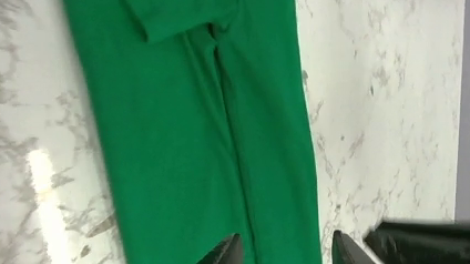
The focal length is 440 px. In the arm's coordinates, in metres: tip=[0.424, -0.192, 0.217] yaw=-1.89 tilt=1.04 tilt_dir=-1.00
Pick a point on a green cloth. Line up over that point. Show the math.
Green cloth: pixel (180, 3)
Going straight down, the gripper lands at: (66, 184)
Offset right in the picture ≈ 0.081 m
Offset up in the picture ≈ 0.125 m
Picture right, in the arm's axes = (cos(yaw), sin(yaw)) = (cos(-1.89), sin(-1.89)) = (-0.314, -0.949)
Picture up, in the arm's axes = (-sin(yaw), cos(yaw)) = (0.949, -0.314)
Move = offset right · picture right + offset up · picture up = 0.081 · (-0.314, -0.949) + 0.125 · (0.949, -0.314) = (0.093, -0.116) m
Target = tip + move = (0.424, -0.192) + (0.093, -0.116) = (0.517, -0.308) m
Distance to move = √(0.093² + (-0.116)²) = 0.149 m
Lined up before the move (within 0.02 m)? 0.149 ≥ 0.02, so no
